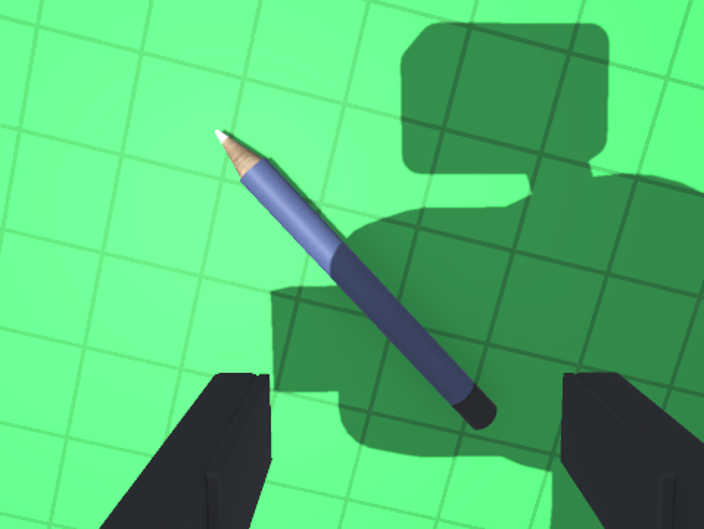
Could you work out the distance between the spot at pixel column 438, row 261 and the pen @ column 360, row 285? Answer in a sentence.
The direct distance between the spot at pixel column 438, row 261 and the pen @ column 360, row 285 works out to 0.027 m.
Could you work out the distance between the spot at pixel column 690, row 236 and the spot at pixel column 664, row 223? Answer in a sentence.
The direct distance between the spot at pixel column 690, row 236 and the spot at pixel column 664, row 223 works out to 0.009 m.
Could you work out the distance between the spot at pixel column 164, row 321 and the spot at pixel column 41, row 148? Answer in a sentence.
The direct distance between the spot at pixel column 164, row 321 and the spot at pixel column 41, row 148 works out to 0.064 m.
Could you work out the distance between the spot at pixel column 276, row 184 and the spot at pixel column 12, row 209? Answer in a sentence.
The direct distance between the spot at pixel column 276, row 184 and the spot at pixel column 12, row 209 works out to 0.083 m.
what depth is the spot at pixel column 12, row 209 at
Answer in a sentence.
Seen from the camera, the spot at pixel column 12, row 209 lies at a depth of 0.165 m.
I'd like the distance from the camera to the pen @ column 360, row 285. Answer in a sentence.
The camera is separated from the pen @ column 360, row 285 by 0.159 m.
